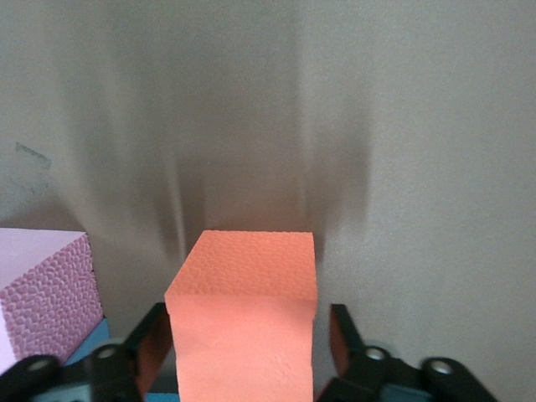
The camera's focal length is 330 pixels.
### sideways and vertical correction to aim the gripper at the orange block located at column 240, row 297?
1 millimetre left; 32 millimetres up

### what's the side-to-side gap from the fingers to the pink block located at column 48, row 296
100 millimetres left

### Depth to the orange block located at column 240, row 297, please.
120 millimetres

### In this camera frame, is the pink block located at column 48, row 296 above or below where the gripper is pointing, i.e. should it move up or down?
up

